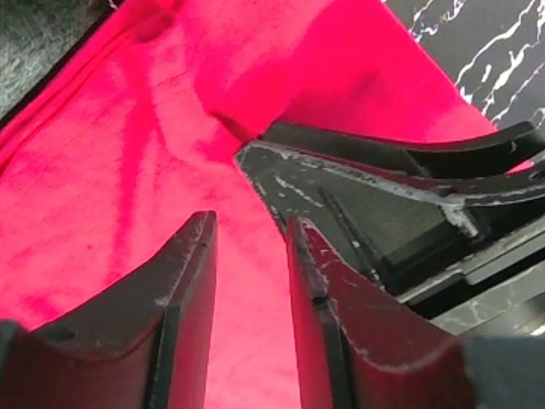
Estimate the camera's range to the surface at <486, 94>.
36.5 centimeters.
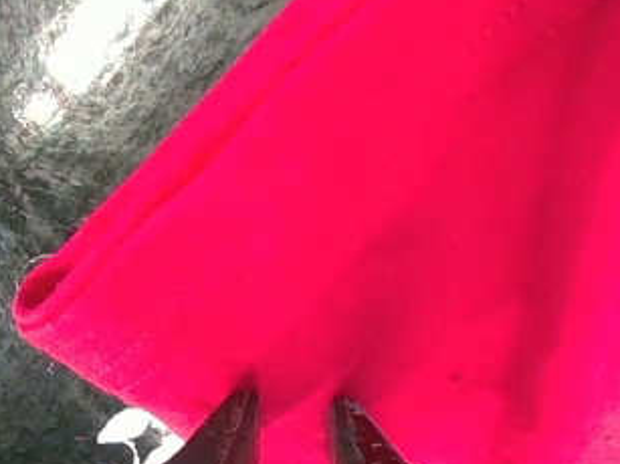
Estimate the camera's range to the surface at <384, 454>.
11.1 centimeters.
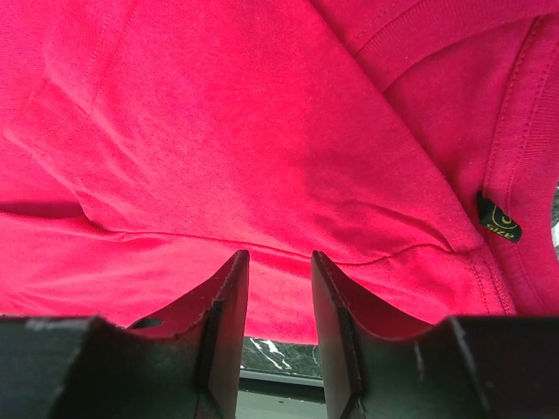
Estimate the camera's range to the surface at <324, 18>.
11.4 centimeters.
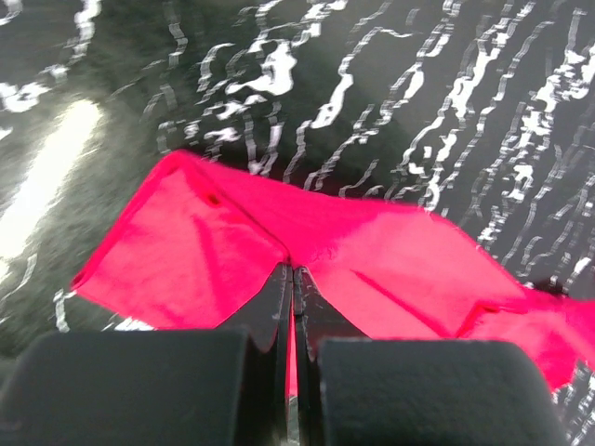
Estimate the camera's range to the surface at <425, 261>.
33.3 centimeters.
